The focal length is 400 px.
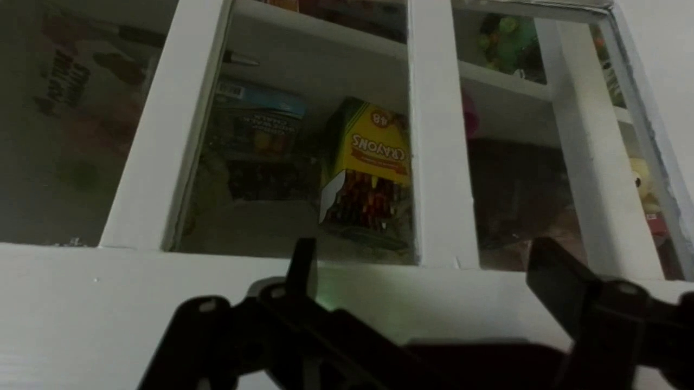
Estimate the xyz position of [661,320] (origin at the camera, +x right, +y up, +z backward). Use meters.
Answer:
(0.087, -0.034, -0.111)

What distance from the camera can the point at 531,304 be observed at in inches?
6.75

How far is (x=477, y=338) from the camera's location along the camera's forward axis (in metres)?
0.163

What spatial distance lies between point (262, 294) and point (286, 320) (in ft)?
0.051

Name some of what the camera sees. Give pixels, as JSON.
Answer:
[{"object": "crayon box", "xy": [374, 147]}]

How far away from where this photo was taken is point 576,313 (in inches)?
5.07

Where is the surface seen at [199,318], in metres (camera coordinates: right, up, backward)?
(-0.038, -0.031, -0.101)

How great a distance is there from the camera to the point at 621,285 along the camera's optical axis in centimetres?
11.8

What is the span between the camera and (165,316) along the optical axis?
154mm

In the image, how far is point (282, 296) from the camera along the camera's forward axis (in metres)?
0.113

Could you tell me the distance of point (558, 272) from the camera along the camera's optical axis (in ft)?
0.453

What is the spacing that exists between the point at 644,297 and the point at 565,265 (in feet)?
0.082

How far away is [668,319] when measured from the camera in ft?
0.363
